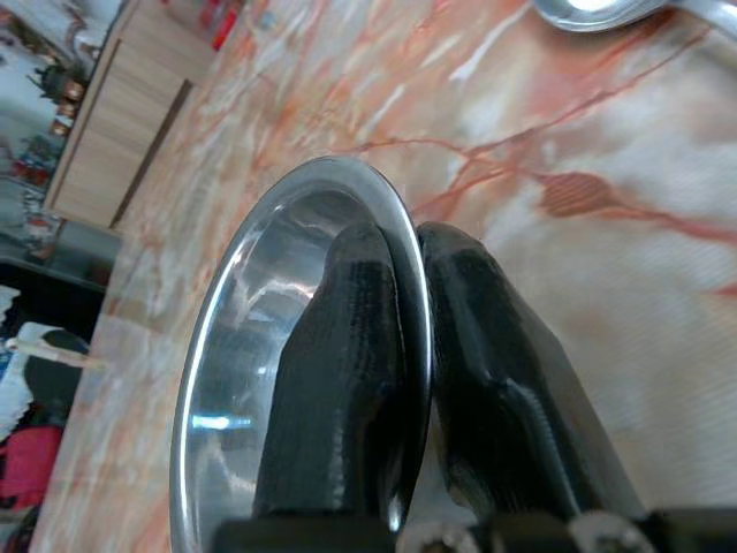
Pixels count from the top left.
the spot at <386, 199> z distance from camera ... 0.109m.
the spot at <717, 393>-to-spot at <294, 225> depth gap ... 0.070m.
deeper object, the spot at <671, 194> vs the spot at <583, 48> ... The spot at <583, 48>.
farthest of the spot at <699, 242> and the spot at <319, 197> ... The spot at <319, 197>.
